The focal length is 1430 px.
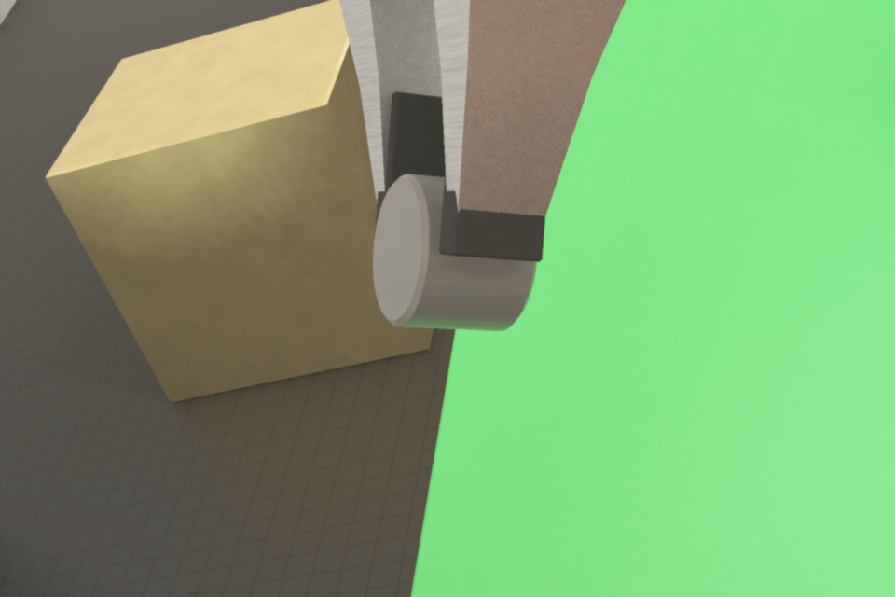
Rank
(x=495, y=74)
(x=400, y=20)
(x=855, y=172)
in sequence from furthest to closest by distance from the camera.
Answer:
(x=855, y=172)
(x=400, y=20)
(x=495, y=74)

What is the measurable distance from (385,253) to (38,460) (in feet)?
7.683

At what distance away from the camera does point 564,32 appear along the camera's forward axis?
0.256m

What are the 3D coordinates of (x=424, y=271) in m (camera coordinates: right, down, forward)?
(-0.004, -0.005, 0.270)

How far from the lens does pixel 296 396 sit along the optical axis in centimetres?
239.9

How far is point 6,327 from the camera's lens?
295.8cm

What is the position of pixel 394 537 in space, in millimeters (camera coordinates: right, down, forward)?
(-75, 339, 2029)

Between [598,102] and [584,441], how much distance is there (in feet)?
1.037

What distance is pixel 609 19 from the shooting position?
25.8 cm

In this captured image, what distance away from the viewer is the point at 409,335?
7.763 feet

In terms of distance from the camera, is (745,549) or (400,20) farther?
(745,549)

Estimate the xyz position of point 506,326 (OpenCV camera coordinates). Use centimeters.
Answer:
(1.2, 0.5, 28.5)

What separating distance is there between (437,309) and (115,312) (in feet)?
8.746

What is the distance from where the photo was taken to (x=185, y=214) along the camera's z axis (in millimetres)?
2272

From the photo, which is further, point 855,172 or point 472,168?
point 855,172

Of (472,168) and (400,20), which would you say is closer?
(472,168)

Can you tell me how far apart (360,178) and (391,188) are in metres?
1.936

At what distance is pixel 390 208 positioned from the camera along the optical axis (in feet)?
0.943

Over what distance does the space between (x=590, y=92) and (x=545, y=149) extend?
64.1 cm

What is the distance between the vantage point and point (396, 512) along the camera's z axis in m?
2.072

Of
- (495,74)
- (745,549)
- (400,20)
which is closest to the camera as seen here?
(495,74)

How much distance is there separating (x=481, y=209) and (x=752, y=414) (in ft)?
1.199

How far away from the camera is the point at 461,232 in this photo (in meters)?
0.263
